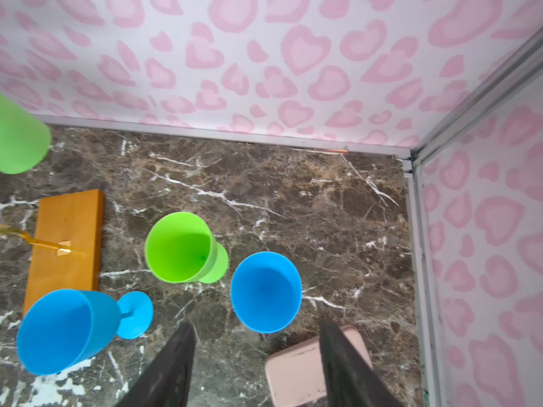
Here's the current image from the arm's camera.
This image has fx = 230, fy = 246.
Tell me how far into the scene pixel (526, 56) sits, measured from the camera. Answer in meters.
=> 0.330
What's the distance to pixel (214, 36) from the camera position? Answer in meters.
=> 0.346
Need the camera-distance difference: pixel (150, 193) minus pixel (140, 387). Answer in meters.
=> 0.409
Between pixel (373, 178) and pixel (344, 43), which is further from where the shot was taken?
=> pixel (373, 178)
I need the actual distance from pixel (140, 387) to pixel (187, 199), not the on-screen one. Answer in meters.
=> 0.436
Along the viewing direction, how far away is pixel (187, 199)? Answer in meters.
=> 0.468
